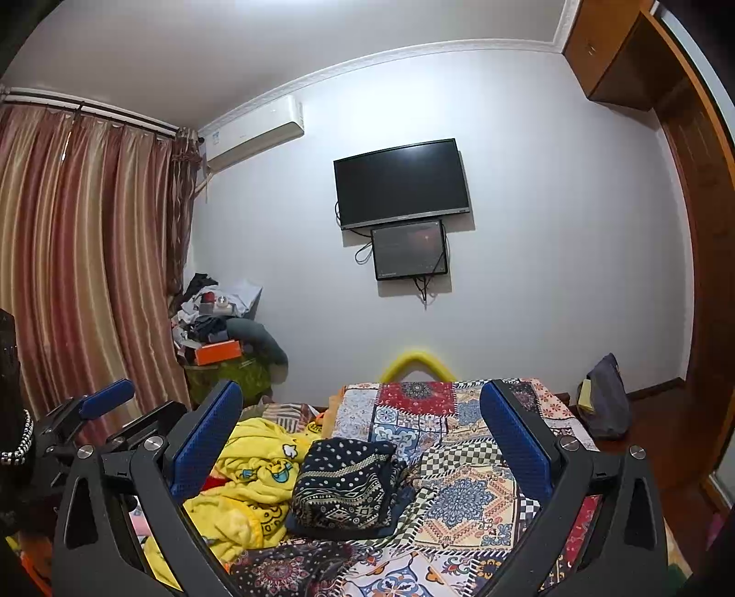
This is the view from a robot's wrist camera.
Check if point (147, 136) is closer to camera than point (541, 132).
nope

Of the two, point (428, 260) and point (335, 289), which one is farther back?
point (335, 289)

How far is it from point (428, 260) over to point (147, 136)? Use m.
~2.18 meters

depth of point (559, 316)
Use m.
~1.27 meters

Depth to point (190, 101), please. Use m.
~1.39 meters

